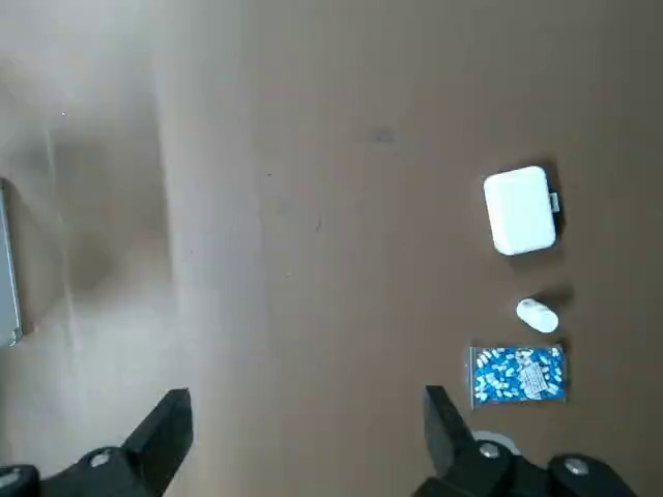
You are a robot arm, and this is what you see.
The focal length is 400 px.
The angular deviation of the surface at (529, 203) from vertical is 89°.
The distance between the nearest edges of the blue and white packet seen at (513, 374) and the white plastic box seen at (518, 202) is 5.3 in.
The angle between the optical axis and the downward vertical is 7°.
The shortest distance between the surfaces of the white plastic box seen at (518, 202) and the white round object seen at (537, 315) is 2.8 in.
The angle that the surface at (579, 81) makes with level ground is 0°.
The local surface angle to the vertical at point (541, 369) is 85°.
